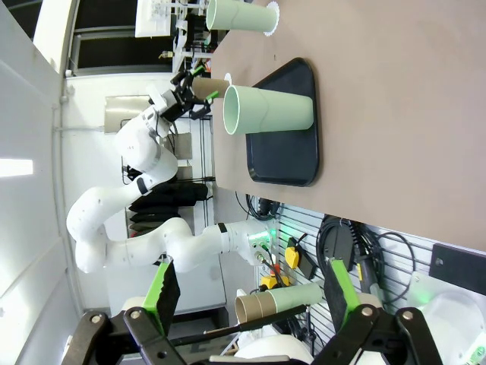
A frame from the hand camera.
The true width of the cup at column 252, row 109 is 7 centimetres.
